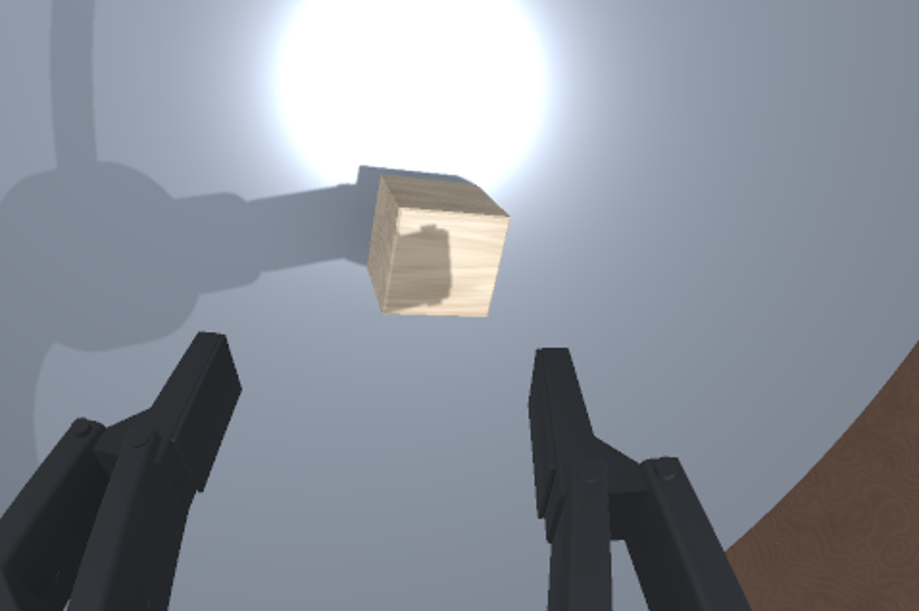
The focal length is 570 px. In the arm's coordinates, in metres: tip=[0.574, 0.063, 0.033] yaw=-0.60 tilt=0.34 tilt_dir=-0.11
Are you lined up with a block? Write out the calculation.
Block: at (435, 246)
Going straight down, the gripper lands at: (342, 242)
Error right in the picture ≈ 0.025 m
Error up in the picture ≈ 0.011 m
Picture right, in the arm's axes = (cos(yaw), sin(yaw)) = (cos(-0.60), sin(-0.60)) = (0.825, -0.565)
Picture up, in the arm's axes = (-sin(yaw), cos(yaw)) = (0.565, 0.825)
Move = error right * picture right + error up * picture up = 0.025 * (0.825, -0.565) + 0.011 * (0.565, 0.825) = (0.027, -0.005) m
Goal = tip + move = (0.574, 0.063) + (0.027, -0.005) = (0.601, 0.058) m
Length of the move = sqrt(0.027^2 + (-0.005)^2) = 0.027 m
Lined up (within 0.02 m)? 0.027 >= 0.02, so no
